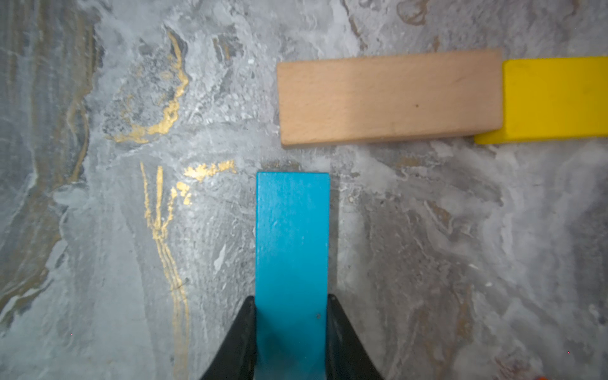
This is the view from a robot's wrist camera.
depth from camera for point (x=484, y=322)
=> about 10.4 cm
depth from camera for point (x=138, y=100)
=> about 9.4 cm
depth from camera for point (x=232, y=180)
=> about 9.7 cm
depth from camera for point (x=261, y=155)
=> about 9.7 cm
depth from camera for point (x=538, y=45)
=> about 9.8 cm
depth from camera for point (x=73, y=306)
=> about 9.7 cm
